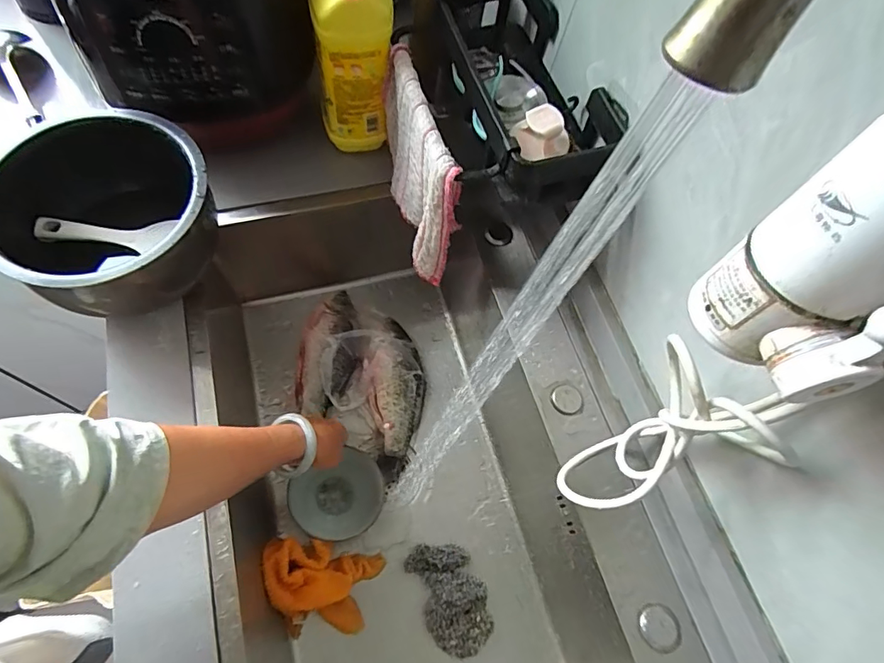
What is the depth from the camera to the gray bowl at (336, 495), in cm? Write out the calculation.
Opposite edges: (286, 495), (385, 495)
Physical span parallel to the image plane ≈ 13.6 cm
Apparent span = 385 - 286 = 99 px
Focal length ≈ 480 px
Distance = focal length · physical span / apparent span = 480 · 13.6 / 99 = 65.9 cm
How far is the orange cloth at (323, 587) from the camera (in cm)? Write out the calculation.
Opposite edges: (261, 566), (385, 566)
Physical span parallel to the image plane ≈ 15.7 cm
Apparent span = 385 - 261 = 124 px
Distance = focal length · physical span / apparent span = 480 · 15.7 / 124 = 60.8 cm
